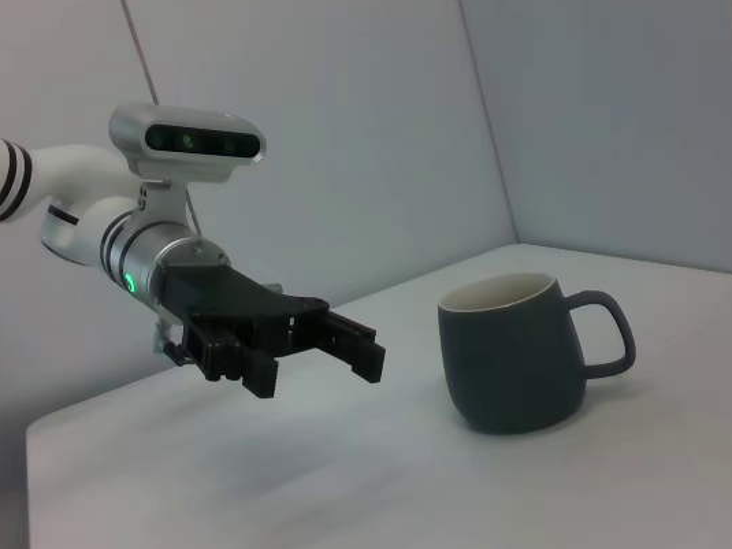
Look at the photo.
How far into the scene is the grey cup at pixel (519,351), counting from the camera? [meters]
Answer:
0.526 m.
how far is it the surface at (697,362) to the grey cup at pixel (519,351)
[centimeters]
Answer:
14.3 cm.
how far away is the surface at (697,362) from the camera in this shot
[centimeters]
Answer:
58.0 cm.
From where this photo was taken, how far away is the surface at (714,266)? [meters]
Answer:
0.743 m.
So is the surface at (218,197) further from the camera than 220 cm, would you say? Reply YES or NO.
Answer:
NO.
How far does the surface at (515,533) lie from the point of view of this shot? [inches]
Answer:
17.2 in.
